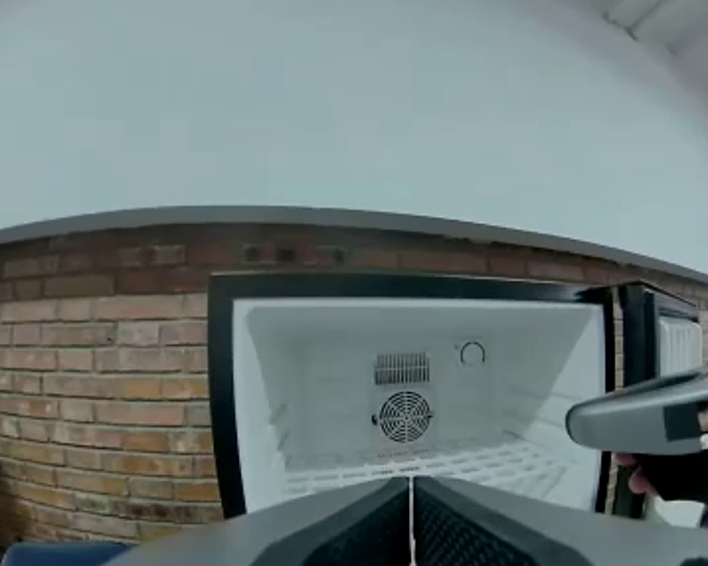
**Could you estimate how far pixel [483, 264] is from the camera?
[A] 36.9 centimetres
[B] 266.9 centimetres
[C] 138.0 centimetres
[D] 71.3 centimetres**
D

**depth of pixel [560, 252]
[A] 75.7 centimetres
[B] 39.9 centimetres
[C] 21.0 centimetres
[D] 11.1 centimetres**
A

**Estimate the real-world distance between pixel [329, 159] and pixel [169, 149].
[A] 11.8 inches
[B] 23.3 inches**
A

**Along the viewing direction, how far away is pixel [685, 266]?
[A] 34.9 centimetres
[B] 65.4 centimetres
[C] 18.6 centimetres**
B

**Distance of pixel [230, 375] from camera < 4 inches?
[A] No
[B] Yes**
A

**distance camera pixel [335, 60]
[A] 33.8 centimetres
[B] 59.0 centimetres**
B

